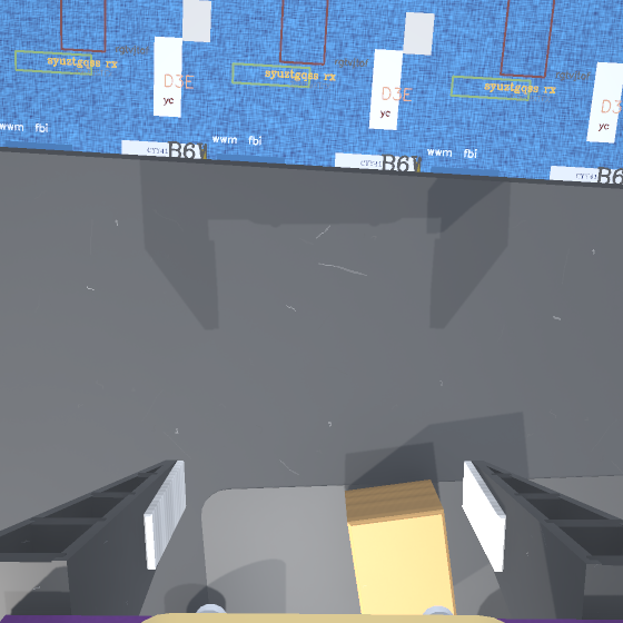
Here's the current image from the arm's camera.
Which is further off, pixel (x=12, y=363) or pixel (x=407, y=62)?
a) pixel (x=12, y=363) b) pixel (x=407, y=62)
b
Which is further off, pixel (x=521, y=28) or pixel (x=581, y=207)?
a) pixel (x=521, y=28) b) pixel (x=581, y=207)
a
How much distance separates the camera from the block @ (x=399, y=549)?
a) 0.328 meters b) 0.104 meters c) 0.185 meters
c
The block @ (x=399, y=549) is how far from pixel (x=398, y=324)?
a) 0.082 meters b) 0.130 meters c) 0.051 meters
a
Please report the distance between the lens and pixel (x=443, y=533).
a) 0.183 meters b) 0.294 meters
a
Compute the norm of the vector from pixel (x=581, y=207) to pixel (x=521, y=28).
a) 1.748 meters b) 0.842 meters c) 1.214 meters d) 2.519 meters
b
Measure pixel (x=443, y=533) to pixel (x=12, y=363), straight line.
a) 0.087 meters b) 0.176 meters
b
